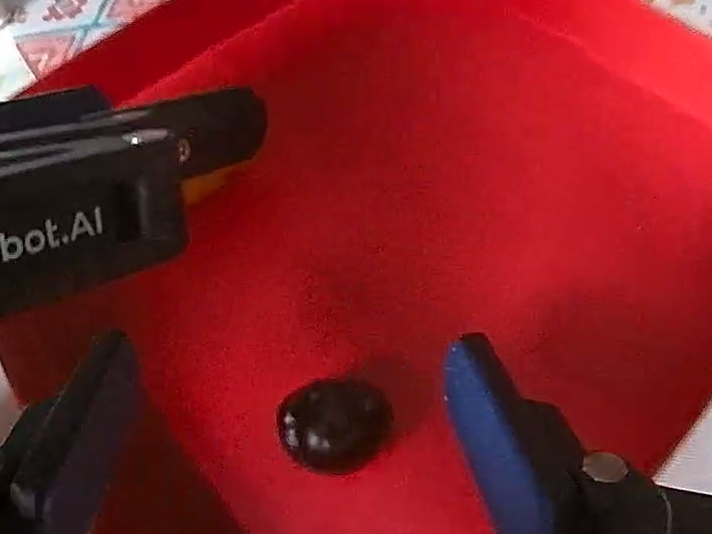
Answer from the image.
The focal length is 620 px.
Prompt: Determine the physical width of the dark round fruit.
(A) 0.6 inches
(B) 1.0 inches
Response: (B)

